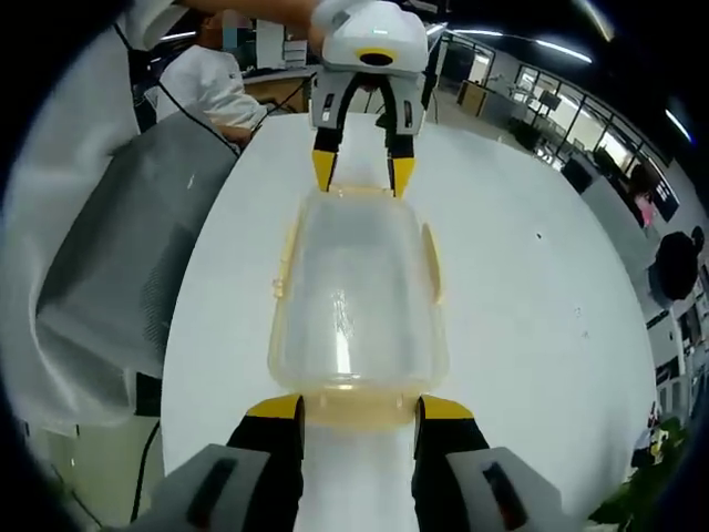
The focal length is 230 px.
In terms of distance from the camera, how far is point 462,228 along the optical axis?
1.058 feet

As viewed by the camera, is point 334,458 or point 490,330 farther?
point 490,330

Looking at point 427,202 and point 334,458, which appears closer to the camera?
point 334,458

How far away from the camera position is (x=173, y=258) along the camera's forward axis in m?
0.252

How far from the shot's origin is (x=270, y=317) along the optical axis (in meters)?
0.227

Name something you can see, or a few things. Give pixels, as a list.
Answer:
- white shirt (216,94)

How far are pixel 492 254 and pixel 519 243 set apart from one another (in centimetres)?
8.5

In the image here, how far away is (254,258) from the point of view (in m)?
0.262

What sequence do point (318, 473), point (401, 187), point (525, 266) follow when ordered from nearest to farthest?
1. point (318, 473)
2. point (401, 187)
3. point (525, 266)

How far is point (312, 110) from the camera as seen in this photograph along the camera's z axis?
16.4 centimetres

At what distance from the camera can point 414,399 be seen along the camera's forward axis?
0.110 meters

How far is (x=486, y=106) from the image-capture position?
2.925m

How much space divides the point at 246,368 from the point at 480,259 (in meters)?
0.318

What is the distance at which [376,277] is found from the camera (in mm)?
204

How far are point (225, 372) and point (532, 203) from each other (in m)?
0.652

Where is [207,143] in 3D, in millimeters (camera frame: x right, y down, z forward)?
(-273, -258, 308)

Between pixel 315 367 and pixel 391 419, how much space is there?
0.222ft

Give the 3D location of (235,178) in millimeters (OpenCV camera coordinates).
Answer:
(-215, -187, 348)
